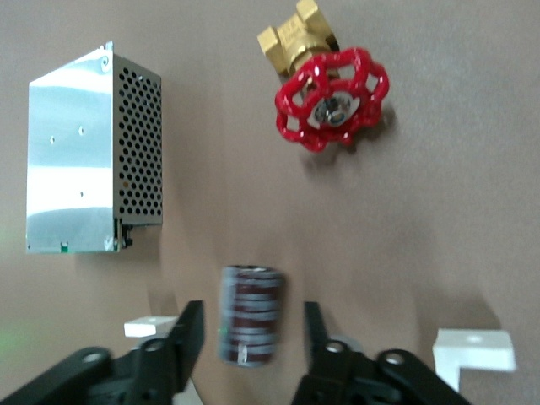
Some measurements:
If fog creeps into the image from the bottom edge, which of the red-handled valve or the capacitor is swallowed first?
The capacitor.
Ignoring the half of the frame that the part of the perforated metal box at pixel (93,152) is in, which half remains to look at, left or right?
Right.
